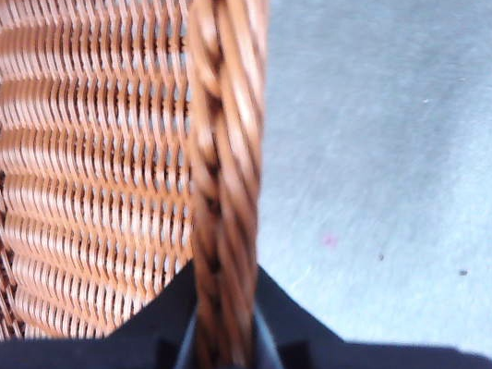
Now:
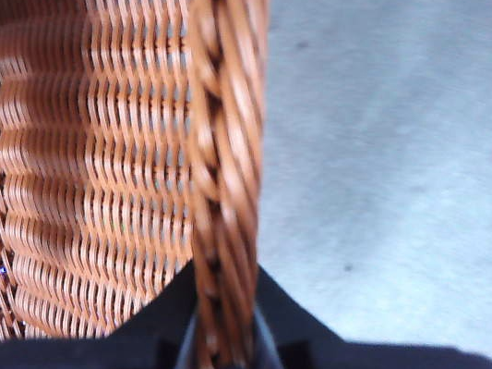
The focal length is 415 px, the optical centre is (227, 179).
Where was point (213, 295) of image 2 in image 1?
on the gripper
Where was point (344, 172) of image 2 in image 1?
hidden
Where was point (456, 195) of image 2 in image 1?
[314, 287]
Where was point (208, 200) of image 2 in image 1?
moved
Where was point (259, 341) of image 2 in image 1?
on the gripper
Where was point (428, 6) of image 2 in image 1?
hidden
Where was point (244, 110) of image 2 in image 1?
moved
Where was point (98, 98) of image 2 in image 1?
moved
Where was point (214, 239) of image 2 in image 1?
moved
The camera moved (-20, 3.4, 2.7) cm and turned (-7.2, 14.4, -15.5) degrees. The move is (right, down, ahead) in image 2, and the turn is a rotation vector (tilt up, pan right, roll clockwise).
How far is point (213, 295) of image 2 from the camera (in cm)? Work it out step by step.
Match in image 1: it moves with the camera, so can't triangulate
Depth ≈ 9.2 cm
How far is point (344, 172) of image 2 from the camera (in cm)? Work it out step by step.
Match in image 1: hidden, so can't triangulate
Depth ≈ 30.3 cm
